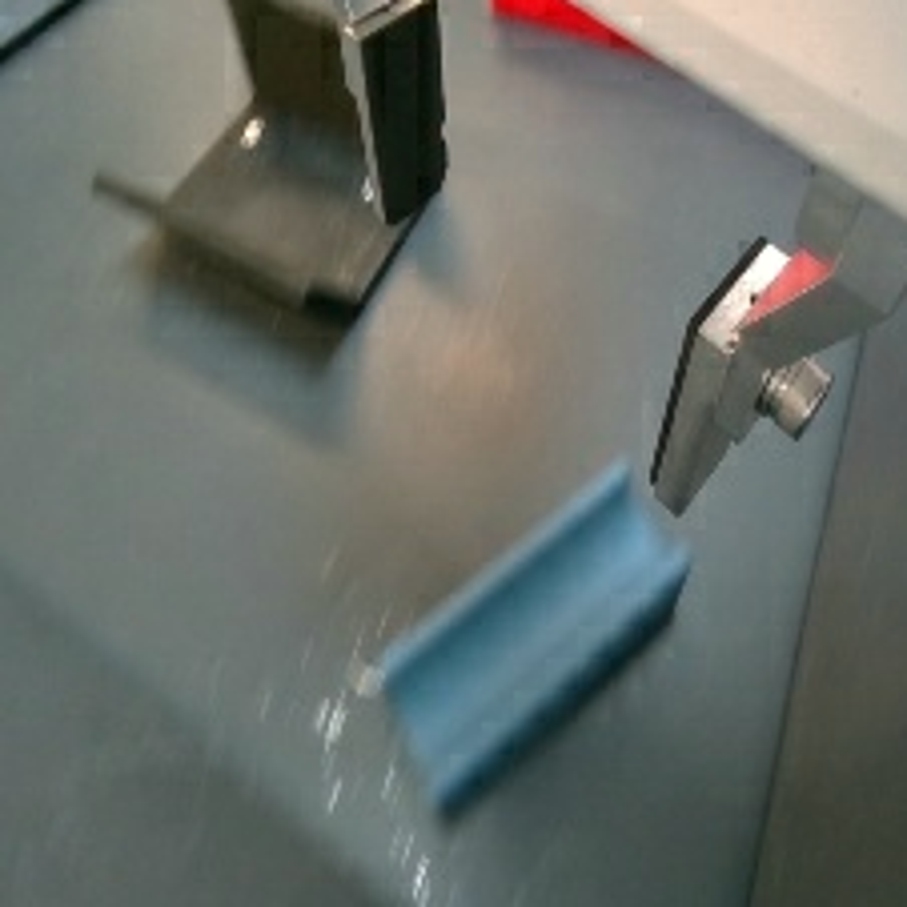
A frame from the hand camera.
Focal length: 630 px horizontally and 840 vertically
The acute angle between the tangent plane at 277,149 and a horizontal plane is 1 deg.
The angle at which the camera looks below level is 57 deg.
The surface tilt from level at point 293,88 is 88 deg.
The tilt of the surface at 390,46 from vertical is 12 deg.
